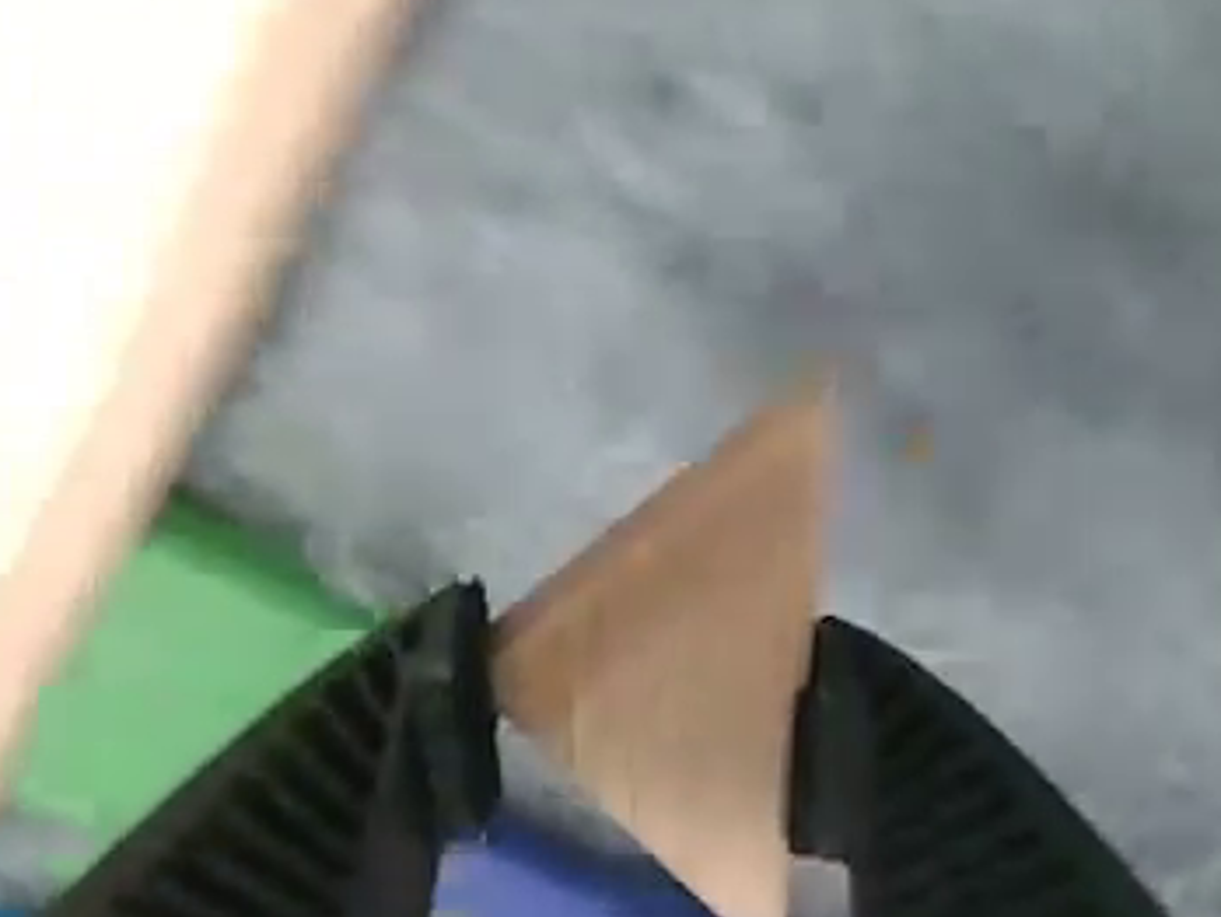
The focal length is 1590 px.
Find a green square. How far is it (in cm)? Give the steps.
Location: (183, 656)
Edges: (69, 822), (289, 546)
Size in the image = sqrt((289 - 69)**2 + (822 - 546)**2) = 353 px
Real size ~ 3.6 cm
Depth = focal length * real size / size in the image = 1590 * 3.6 / 353 = 16.2 cm
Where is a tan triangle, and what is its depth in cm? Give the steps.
Location: (687, 621)
Edges: (494, 638), (807, 671)
Size in the image = sqrt((807 - 494)**2 + (671 - 638)**2) = 315 px
Real size ~ 2.4 cm
Depth = focal length * real size / size in the image = 1590 * 2.4 / 315 = 12.1 cm
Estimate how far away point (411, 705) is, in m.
0.110
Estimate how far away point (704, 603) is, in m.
0.116
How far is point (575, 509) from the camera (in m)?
0.157
